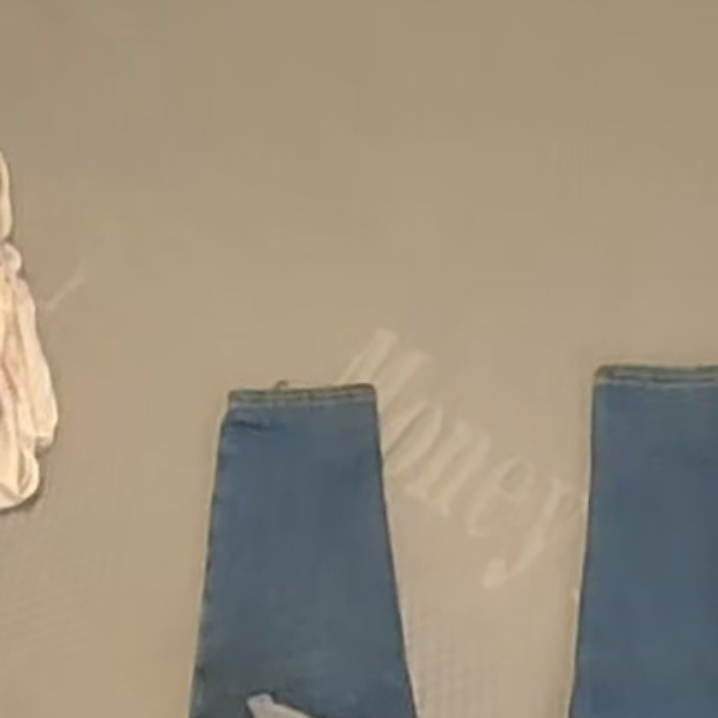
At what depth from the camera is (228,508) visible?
1004 millimetres

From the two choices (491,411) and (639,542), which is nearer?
(639,542)

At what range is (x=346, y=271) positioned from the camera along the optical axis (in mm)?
1186

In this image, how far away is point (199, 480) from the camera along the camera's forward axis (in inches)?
40.22

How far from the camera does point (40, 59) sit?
1381 millimetres

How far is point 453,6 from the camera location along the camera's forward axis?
1.375m

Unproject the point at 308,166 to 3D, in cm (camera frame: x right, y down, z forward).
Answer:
(-5.3, -20.0, 129.0)

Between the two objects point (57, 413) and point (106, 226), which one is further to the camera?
point (106, 226)

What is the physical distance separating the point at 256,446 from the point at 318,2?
606mm

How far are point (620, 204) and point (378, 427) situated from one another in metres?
0.376

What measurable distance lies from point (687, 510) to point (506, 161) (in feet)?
1.526

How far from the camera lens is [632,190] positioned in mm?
1243

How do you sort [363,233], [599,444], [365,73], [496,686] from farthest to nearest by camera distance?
[365,73] > [363,233] > [599,444] > [496,686]

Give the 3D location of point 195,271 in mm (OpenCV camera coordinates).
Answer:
(-155, -83, 1191)

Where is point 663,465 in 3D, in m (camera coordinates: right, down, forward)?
(0.240, 0.083, 0.978)

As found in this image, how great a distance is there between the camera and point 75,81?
137.3 centimetres

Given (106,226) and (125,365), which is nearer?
(125,365)

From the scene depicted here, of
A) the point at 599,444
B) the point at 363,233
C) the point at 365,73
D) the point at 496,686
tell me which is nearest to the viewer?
the point at 496,686

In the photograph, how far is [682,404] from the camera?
3.258 feet

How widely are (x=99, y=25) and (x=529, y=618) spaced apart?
853mm

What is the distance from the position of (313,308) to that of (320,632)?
327mm

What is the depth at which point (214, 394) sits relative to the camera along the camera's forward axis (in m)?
1.071

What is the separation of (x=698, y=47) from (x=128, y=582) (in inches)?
31.22
